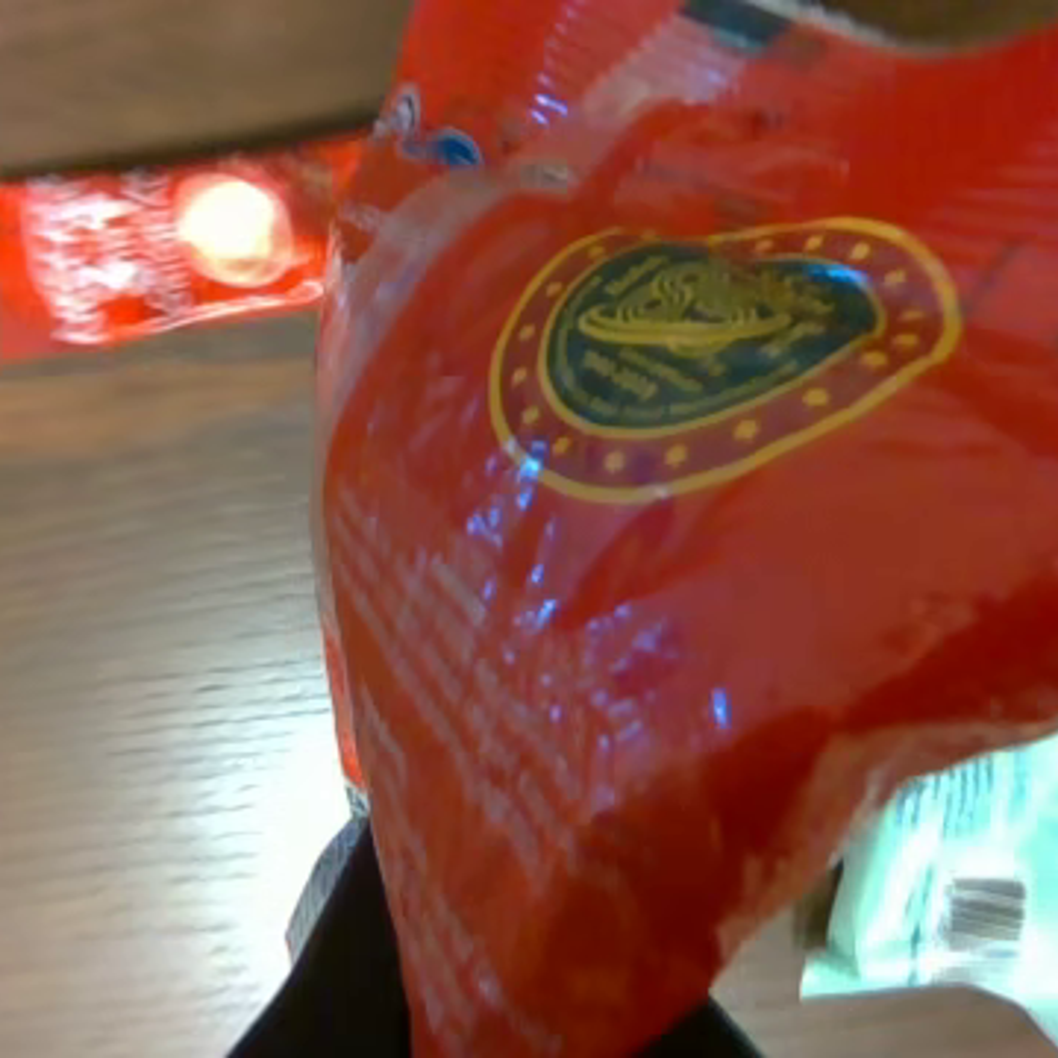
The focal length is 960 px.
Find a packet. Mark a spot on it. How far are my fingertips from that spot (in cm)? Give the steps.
Where the fingertips would meet: at (462, 874), depth: about 9.5 cm
Packet: at (136, 251), depth: about 16.9 cm
Ahead = object depth - fingertip depth = 16.9 - 9.5 = 7.4 cm
Right of the fingertips: about -5.8 cm
Down from the fingertips: about -8.3 cm
Straight-line distance = sqrt(ahead^2 + right^2 + down^2) = sqrt(7.4^2 + (-5.8)^2 + (-8.3)^2) = 12.5 cm
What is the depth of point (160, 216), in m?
0.168
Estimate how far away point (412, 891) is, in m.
0.069
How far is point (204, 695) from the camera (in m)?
0.195
